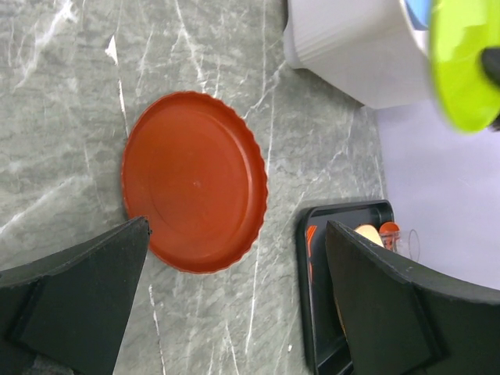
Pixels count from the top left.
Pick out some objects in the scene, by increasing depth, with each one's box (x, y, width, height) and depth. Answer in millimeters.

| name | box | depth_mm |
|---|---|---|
| lime green object | [430, 0, 70, 132] | 228 |
| red plate | [121, 91, 146, 182] | 305 |
| white plastic bin | [284, 0, 147, 109] | 383 |
| black tray | [296, 200, 98, 175] | 443 |
| clear glass | [380, 230, 40, 32] | 562 |

